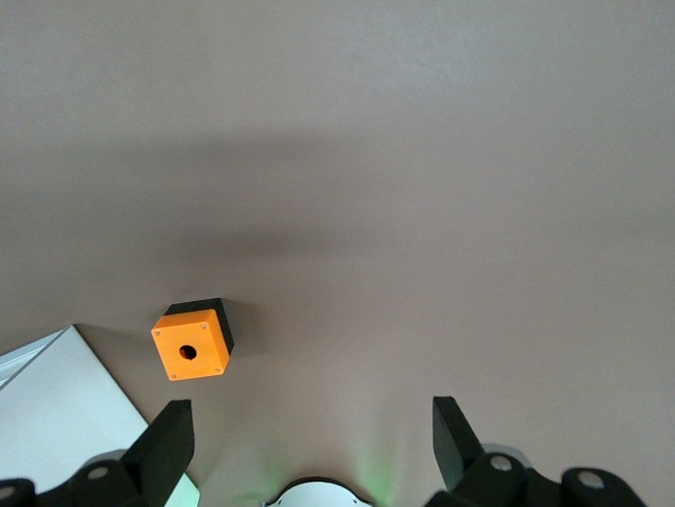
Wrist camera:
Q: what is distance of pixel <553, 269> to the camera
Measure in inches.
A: It's about 20.7 inches away.
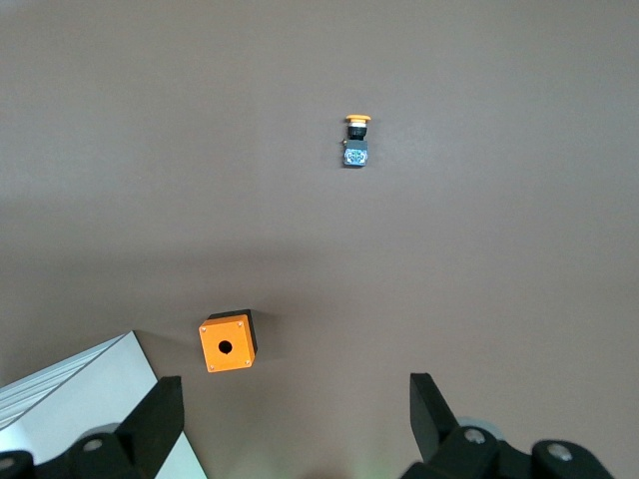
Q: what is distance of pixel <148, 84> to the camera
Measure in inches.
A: It's about 24.2 inches away.
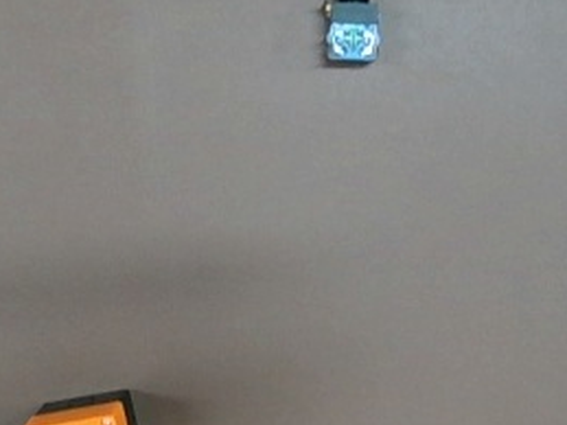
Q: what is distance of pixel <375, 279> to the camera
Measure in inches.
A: It's about 25.1 inches away.
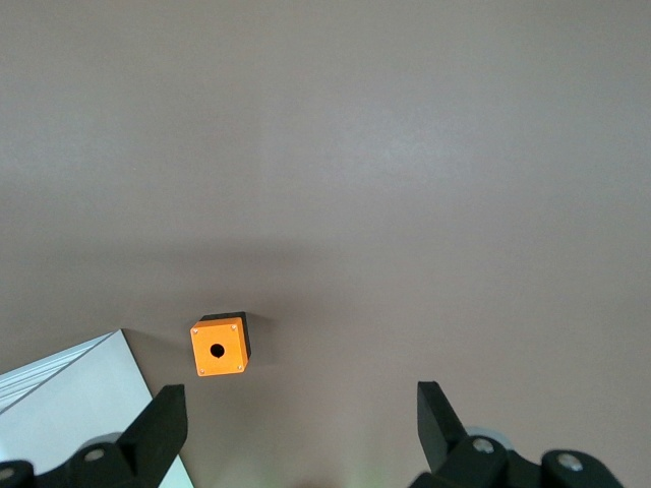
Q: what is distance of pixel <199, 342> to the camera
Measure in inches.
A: It's about 23.1 inches away.
